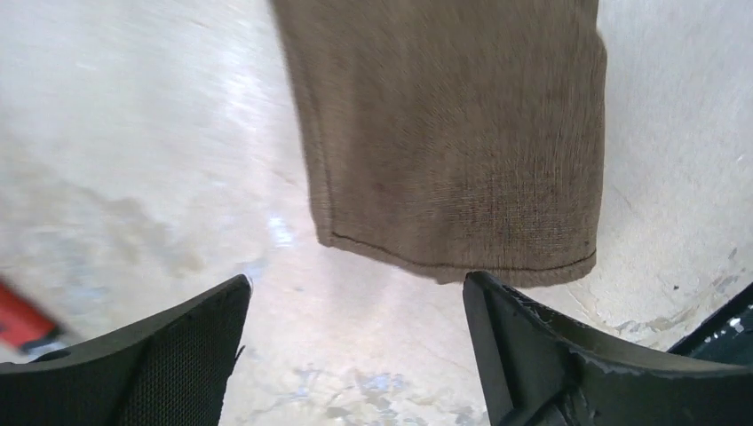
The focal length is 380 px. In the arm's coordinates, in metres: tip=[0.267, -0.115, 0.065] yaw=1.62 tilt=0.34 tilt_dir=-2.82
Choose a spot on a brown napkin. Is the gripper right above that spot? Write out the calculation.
Brown napkin: pixel (447, 89)
Going straight down, the gripper lands at: (375, 217)
Offset right in the image ~ 0.030 m
Offset up in the image ~ 0.064 m
Image right, in the arm's axes = (cos(yaw), sin(yaw)) = (cos(1.62), sin(1.62)) = (-0.049, 0.999)
Image up, in the arm's axes = (-sin(yaw), cos(yaw)) = (-0.999, -0.049)
Move = offset right * image right + offset up * image up = 0.030 * (-0.049, 0.999) + 0.064 * (-0.999, -0.049) = (-0.065, 0.027) m
New position = tip + move = (0.267, -0.115) + (-0.065, 0.027) = (0.202, -0.088) m
Distance to move = sqrt((-0.065)**2 + 0.027**2) = 0.070 m
Lined up (within 0.02 m)? 0.070 >= 0.02, so no
